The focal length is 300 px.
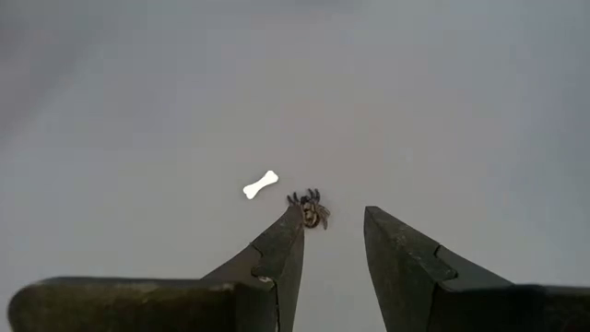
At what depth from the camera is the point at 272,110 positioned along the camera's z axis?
229mm

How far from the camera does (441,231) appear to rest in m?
0.210

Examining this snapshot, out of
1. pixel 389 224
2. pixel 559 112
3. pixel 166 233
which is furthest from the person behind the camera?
pixel 559 112

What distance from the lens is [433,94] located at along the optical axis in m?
0.246

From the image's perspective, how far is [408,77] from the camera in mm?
250

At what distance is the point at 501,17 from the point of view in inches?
11.04

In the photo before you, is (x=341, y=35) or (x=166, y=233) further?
(x=341, y=35)

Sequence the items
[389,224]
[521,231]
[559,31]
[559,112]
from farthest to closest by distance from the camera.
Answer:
1. [559,31]
2. [559,112]
3. [521,231]
4. [389,224]

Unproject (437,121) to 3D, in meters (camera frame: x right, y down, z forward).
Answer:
(0.112, -0.038, 0.238)

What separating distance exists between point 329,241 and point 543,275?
15.4 cm

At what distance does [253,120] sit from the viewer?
22.5 centimetres

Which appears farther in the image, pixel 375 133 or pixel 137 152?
pixel 375 133

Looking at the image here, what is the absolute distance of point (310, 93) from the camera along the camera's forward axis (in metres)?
0.236

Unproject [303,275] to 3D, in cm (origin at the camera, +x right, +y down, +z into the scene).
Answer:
(0.4, 6.9, 19.3)

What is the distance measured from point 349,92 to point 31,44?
251mm

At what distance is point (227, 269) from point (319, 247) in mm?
145

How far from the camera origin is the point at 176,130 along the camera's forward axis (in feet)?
0.712

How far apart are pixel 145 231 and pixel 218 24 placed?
17.5cm

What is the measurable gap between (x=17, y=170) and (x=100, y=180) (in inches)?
2.18

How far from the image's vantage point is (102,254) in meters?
0.187

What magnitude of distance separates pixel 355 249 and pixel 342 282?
0.023m

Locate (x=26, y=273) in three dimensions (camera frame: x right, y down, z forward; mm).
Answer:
(-165, 63, 180)
